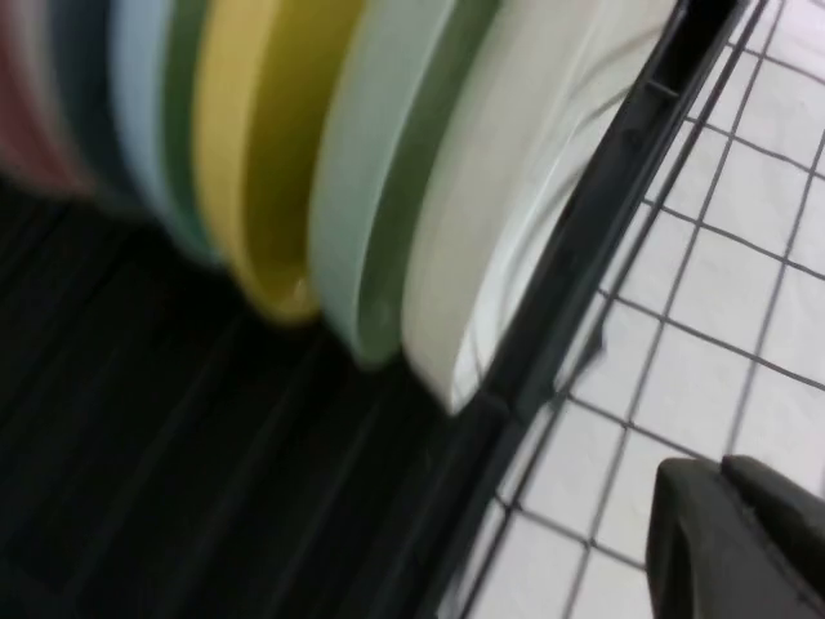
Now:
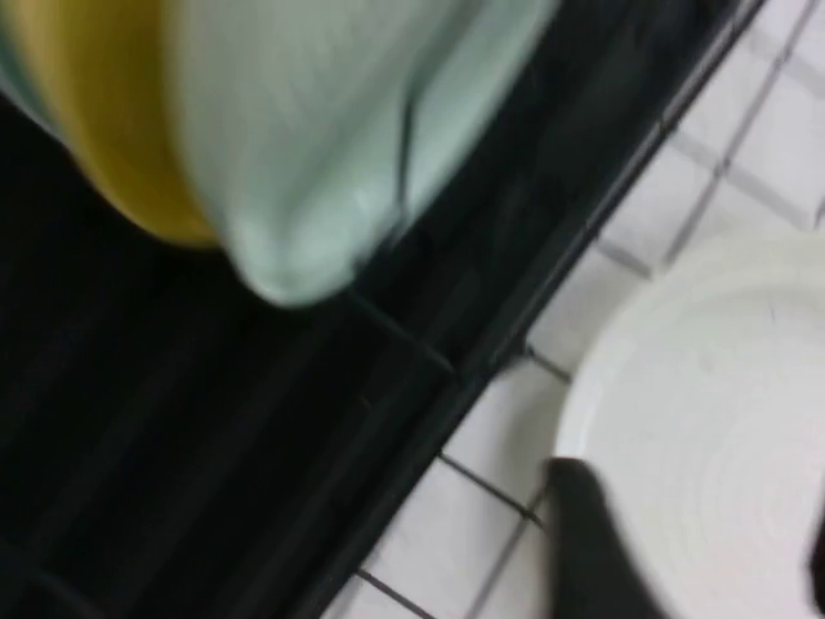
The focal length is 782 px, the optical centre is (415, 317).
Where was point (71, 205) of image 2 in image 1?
[161, 318]
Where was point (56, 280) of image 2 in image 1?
[153, 383]
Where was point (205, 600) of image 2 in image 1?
out of view
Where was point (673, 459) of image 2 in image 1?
hidden
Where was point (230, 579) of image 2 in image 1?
out of view
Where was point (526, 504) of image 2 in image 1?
on the gripper
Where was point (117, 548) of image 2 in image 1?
out of view
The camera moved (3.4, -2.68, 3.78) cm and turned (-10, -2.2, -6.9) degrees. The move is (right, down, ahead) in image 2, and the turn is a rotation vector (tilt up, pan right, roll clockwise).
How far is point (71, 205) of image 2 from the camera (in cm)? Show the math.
In image 1: (161, 318)
Lens distortion: small
Without the rotation = (161, 318) rotated by (10, 2.2, 6.9) degrees = (199, 152)
Parallax in x = 199 - 71 = 128 px
Pixels from centre = 199 - 415 = -216 px
Depth = (focal length * move right - pixels from centre * move ahead) / parallax = (782 * 3.4 - (-216) * 3.78) / 128 = (2658.8 - (-816.48)) / 128 = 3475.28 / 128 = 27.2 cm
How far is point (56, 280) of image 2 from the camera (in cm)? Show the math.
In image 1: (153, 383)
Lens distortion: small
Without the rotation = (153, 383) rotated by (10, 2.2, 6.9) degrees = (187, 217)
Parallax in x = 187 - 56 = 131 px
Pixels from centre = 187 - 415 = -228 px
Depth = (focal length * move right - pixels from centre * move ahead) / parallax = (782 * 3.4 - (-228) * 3.78) / 131 = (2658.8 - (-861.84)) / 131 = 3520.64 / 131 = 26.9 cm
